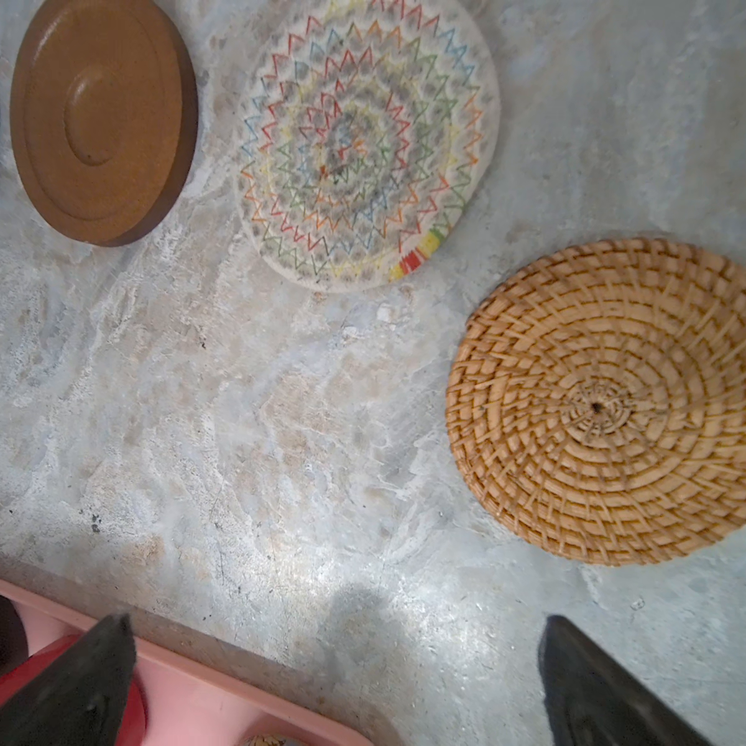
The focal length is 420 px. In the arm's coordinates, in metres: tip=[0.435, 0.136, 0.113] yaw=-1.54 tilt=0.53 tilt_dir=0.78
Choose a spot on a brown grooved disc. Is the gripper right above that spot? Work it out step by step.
Brown grooved disc: pixel (104, 89)
Spot straight below the gripper: (401, 505)
Error right in the picture ≈ -0.140 m
Error up in the picture ≈ 0.181 m
Picture right, in the arm's axes = (cos(yaw), sin(yaw)) = (cos(-1.54), sin(-1.54)) = (0.031, -1.000)
Picture up, in the arm's axes = (-sin(yaw), cos(yaw)) = (1.000, 0.031)
Move = error right * picture right + error up * picture up = -0.140 * (0.031, -1.000) + 0.181 * (1.000, 0.031) = (0.177, 0.146) m
Target = tip + move = (0.435, 0.136) + (0.177, 0.146) = (0.612, 0.282) m
Length of the move = sqrt(0.177^2 + 0.146^2) = 0.229 m
Lined up (within 0.02 m)? 0.229 >= 0.02, so no
